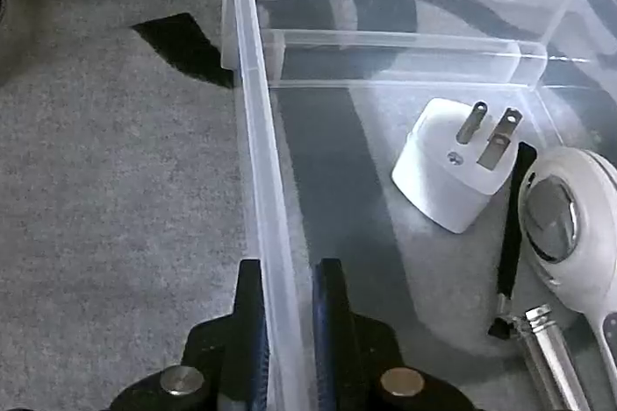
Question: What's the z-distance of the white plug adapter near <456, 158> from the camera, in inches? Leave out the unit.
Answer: 7

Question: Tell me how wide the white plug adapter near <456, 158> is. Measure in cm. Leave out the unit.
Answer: 4

